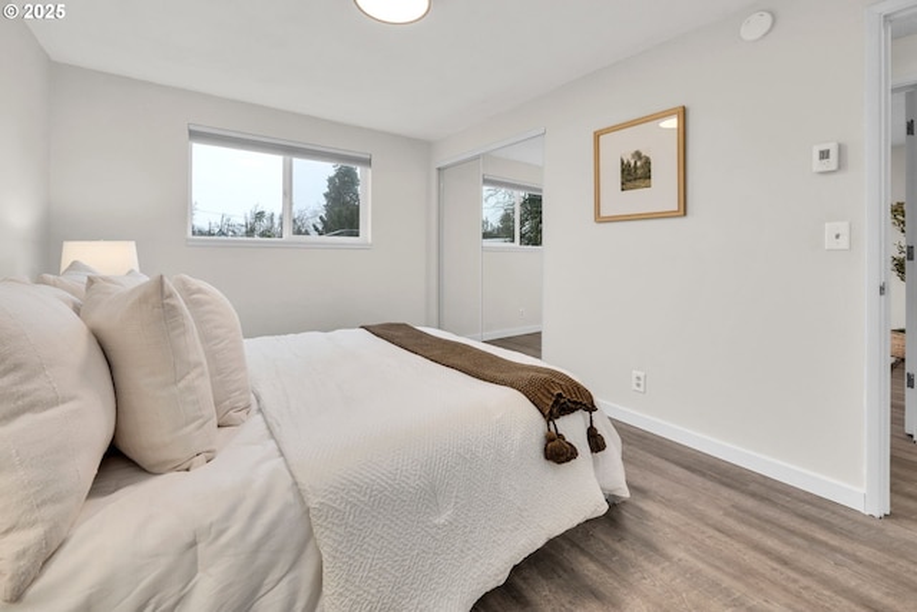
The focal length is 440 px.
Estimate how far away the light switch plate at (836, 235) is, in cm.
192.8
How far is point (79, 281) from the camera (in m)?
1.373
